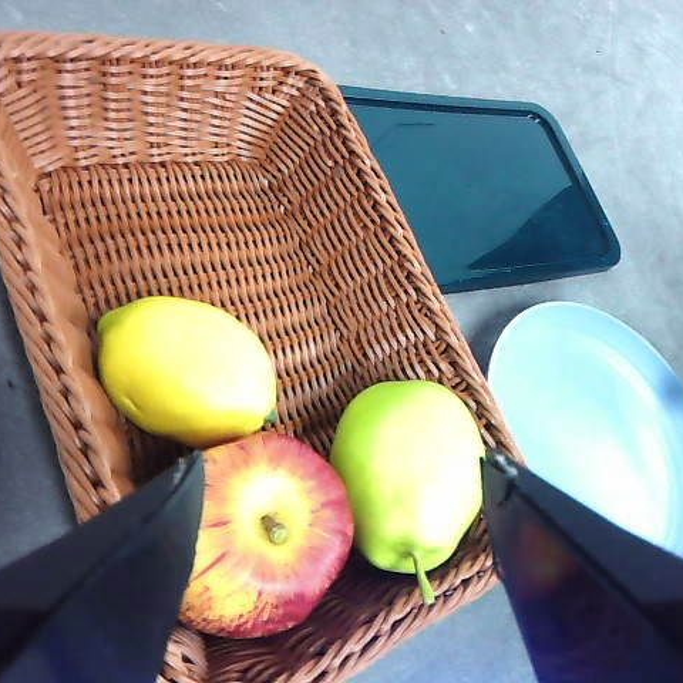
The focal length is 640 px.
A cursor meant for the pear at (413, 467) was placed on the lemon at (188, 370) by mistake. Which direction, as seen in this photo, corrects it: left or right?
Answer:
Right.
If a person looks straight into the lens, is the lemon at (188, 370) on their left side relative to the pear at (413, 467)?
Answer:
No.
